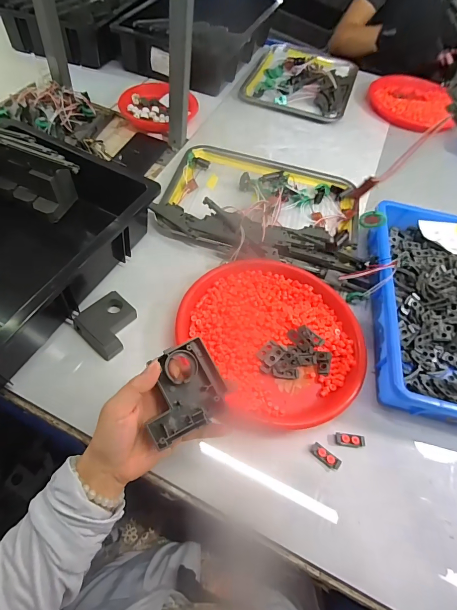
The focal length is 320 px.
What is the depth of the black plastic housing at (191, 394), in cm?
30.2
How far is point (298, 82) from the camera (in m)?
0.859
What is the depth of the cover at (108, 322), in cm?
45.8
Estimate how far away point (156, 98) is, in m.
0.742
